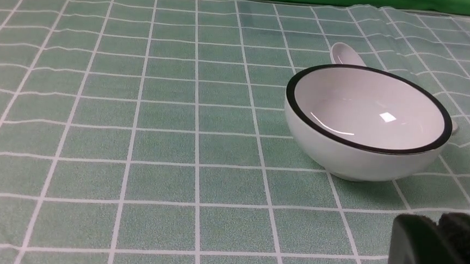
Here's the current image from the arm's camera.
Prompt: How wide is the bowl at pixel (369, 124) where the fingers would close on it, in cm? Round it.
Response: ~11 cm

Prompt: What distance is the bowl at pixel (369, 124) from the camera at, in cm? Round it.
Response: ~37 cm

